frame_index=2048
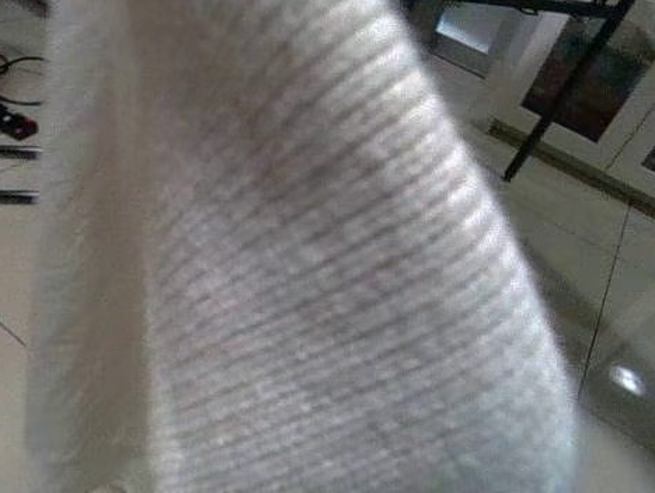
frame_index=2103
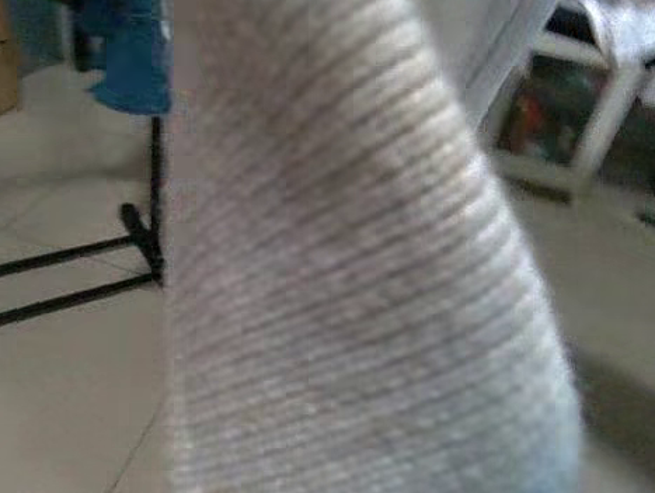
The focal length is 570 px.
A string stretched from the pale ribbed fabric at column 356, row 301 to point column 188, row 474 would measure 4 centimeters.
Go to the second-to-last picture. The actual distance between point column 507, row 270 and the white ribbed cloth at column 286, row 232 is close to 3 centimeters.
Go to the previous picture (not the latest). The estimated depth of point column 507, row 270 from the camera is 7 centimeters.
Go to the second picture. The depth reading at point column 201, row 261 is 9 centimeters.
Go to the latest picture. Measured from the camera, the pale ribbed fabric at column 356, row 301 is 8 centimeters away.
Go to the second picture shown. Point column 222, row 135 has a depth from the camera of 8 centimeters.
